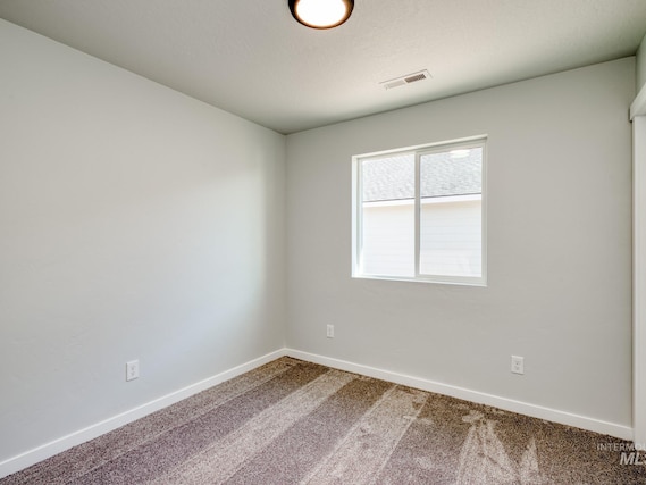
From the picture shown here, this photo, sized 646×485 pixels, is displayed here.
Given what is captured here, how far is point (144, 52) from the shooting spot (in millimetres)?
2144

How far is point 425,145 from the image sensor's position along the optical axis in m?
2.98

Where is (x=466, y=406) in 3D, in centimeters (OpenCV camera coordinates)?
(111, 127, 264)

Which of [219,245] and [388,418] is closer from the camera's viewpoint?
[388,418]

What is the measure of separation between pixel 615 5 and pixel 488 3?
64 centimetres

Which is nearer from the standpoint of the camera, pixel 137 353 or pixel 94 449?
pixel 94 449

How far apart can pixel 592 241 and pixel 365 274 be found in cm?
181

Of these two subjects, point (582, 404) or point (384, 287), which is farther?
point (384, 287)

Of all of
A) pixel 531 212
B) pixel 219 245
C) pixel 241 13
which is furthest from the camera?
pixel 219 245

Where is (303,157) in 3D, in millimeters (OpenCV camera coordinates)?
(-213, -936, 3694)

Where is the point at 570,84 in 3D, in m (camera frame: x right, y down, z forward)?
(1.71, -1.09, 2.36)

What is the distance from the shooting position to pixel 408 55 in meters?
2.17

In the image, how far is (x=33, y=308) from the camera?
6.35 ft

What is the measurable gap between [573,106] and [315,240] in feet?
7.86

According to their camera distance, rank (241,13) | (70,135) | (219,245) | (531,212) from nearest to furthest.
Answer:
(241,13)
(70,135)
(531,212)
(219,245)

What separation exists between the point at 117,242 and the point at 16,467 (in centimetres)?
137

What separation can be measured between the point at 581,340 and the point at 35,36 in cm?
395

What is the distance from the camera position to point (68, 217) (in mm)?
2083

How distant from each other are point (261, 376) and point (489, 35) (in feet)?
10.5

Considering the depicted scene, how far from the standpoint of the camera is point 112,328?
7.53ft

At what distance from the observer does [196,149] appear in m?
2.88

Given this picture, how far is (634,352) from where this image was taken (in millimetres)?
2124

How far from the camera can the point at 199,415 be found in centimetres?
249
